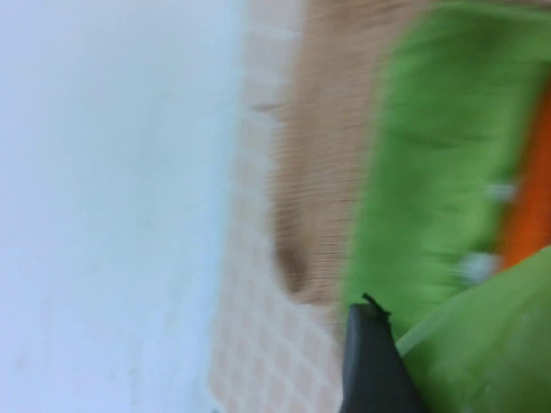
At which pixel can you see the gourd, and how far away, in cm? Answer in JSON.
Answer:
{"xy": [517, 343], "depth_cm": 8.6}

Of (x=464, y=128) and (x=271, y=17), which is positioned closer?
(x=464, y=128)

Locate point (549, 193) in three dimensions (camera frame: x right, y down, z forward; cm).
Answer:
(14.5, -0.7, 27.8)

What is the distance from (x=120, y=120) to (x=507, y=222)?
411mm

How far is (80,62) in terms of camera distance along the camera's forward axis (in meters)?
0.52

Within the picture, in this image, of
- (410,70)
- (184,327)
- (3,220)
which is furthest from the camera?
(184,327)

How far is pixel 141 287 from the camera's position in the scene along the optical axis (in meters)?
0.65

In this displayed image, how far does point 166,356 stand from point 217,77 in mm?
377

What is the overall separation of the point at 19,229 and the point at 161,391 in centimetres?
31.4

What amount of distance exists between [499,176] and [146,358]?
53.4 cm

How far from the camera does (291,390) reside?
0.59m

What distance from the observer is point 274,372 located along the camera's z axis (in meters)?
0.61

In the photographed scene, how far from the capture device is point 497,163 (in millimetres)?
302

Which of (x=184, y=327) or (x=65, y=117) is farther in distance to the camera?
(x=184, y=327)

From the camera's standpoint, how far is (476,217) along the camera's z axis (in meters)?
0.32

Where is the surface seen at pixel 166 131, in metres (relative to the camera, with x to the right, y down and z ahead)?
(-0.126, -0.087, 0.595)

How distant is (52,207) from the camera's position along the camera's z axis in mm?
549

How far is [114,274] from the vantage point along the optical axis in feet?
2.02
